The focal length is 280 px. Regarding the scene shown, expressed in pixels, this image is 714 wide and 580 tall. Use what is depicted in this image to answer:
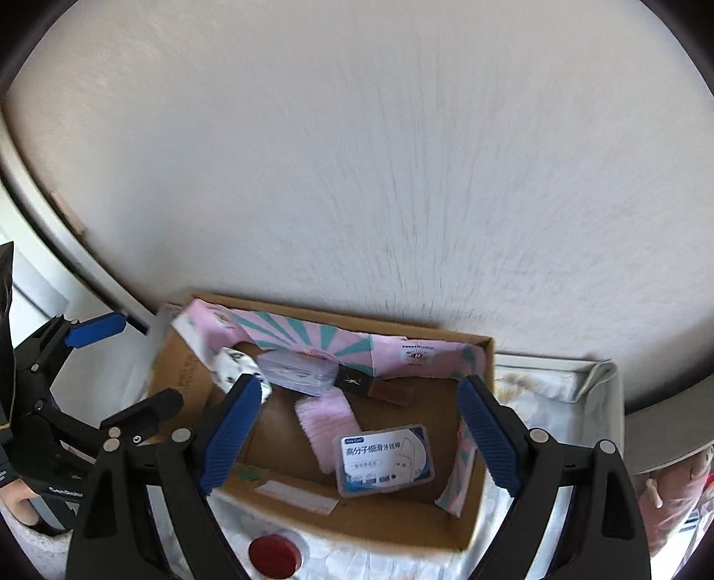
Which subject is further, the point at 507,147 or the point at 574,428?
the point at 574,428

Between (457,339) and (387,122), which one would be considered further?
(457,339)

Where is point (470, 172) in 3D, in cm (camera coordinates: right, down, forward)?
(5.9, -6.6, 11.9)

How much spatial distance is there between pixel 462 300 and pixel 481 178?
0.347 ft

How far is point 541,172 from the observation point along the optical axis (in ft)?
0.341

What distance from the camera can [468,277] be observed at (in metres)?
0.182

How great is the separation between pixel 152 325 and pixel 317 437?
13.21 inches

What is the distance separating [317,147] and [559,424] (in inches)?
13.89

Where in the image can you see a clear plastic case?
(299, 370)

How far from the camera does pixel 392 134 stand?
114 mm

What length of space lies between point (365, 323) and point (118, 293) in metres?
0.397

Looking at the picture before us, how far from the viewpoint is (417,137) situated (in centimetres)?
11.2

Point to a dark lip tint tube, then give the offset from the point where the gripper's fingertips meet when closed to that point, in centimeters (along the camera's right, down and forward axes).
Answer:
(375,388), offset (2.1, 5.5, 15.2)

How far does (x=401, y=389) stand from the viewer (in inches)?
11.06

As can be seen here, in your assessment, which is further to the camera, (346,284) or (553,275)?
(346,284)

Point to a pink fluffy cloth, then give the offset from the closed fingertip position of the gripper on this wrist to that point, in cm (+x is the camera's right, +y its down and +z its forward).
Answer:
[326,424], offset (-3.0, 8.7, 12.9)

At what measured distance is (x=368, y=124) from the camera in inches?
4.42

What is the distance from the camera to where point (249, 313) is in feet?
0.871

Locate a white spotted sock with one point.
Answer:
(232,362)

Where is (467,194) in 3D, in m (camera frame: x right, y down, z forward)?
(0.060, -0.058, 0.131)

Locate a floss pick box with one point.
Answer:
(384, 457)

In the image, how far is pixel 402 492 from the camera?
23.5 centimetres

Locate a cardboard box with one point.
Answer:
[450,529]
